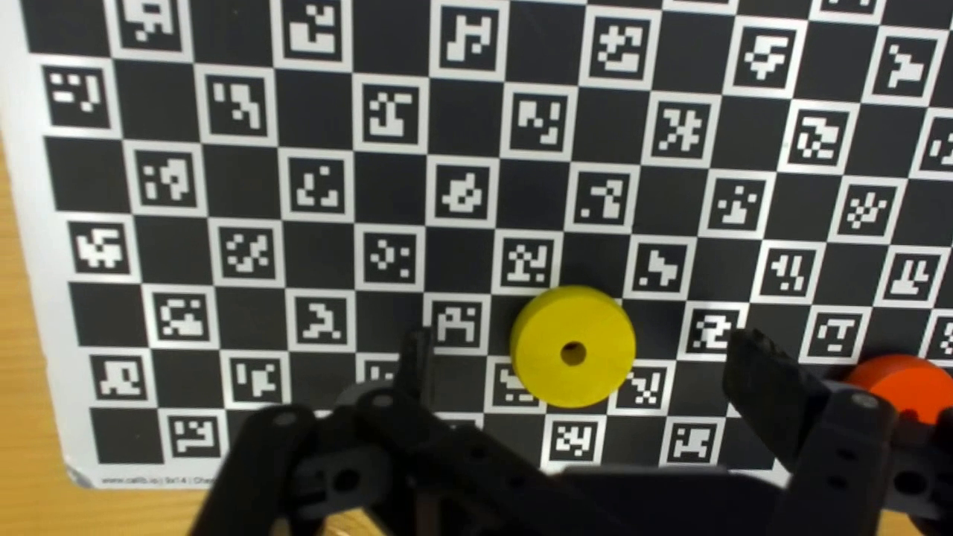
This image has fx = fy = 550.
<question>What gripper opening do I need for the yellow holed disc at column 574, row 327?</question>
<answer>about 36 mm</answer>
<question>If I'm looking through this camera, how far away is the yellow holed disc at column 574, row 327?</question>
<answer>about 156 mm</answer>
